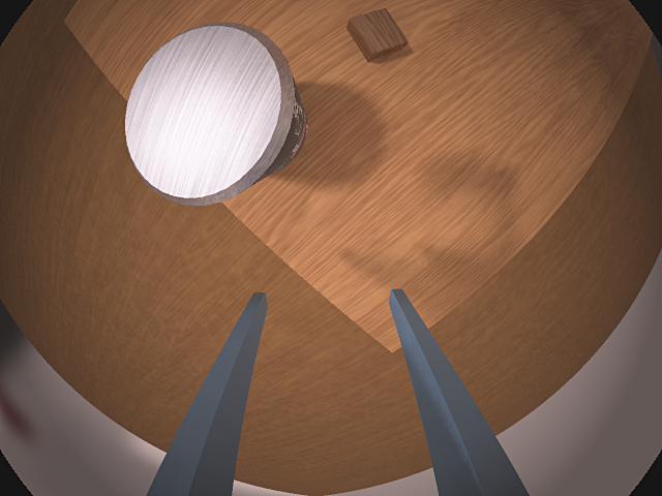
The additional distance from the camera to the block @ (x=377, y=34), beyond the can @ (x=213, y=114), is 56 mm.
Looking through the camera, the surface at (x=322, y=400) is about 1296 mm away.
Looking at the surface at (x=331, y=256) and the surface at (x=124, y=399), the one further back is the surface at (x=124, y=399).
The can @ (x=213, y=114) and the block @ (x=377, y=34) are 140 mm apart.
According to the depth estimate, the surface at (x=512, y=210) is 201 mm from the camera.
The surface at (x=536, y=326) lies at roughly 1206 mm from the camera.
